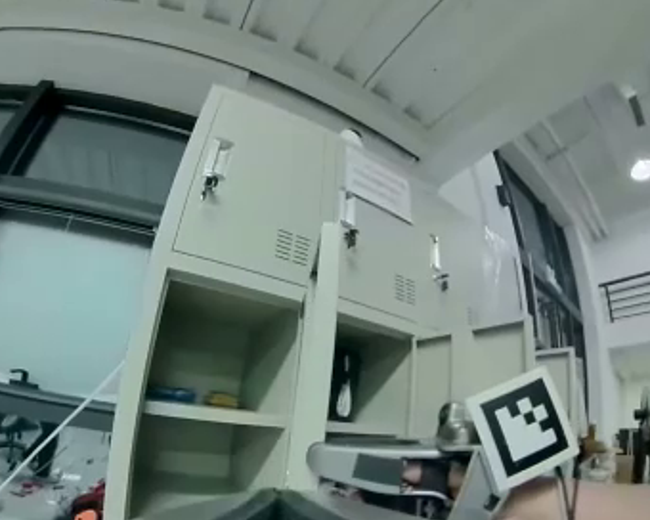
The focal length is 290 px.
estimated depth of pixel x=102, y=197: 41 inches
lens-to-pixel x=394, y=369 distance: 26 inches
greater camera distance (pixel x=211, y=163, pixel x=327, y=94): pixel x=327, y=94
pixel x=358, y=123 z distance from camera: 68 inches
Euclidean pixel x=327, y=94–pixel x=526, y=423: 69 inches
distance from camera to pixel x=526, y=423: 6 inches
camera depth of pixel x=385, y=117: 67 inches
